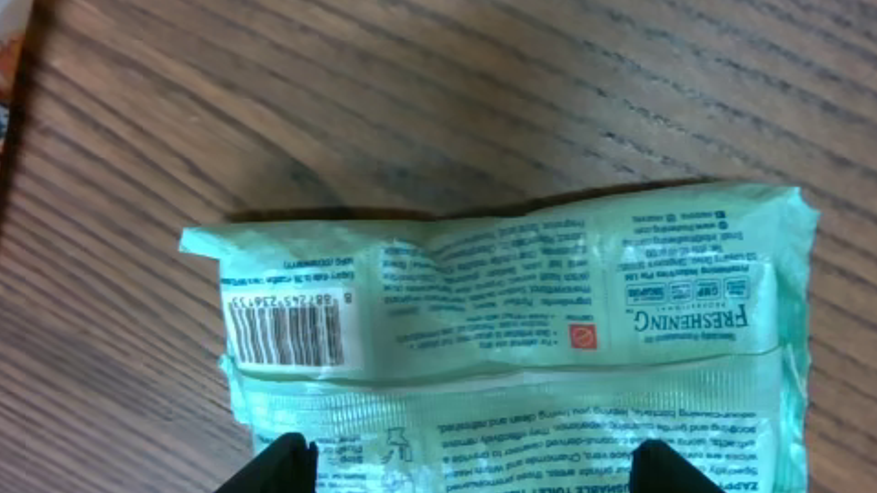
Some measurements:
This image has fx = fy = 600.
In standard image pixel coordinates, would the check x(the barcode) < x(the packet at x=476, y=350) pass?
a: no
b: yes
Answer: b
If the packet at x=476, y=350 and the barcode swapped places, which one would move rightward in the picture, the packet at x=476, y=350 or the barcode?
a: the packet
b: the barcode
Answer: b
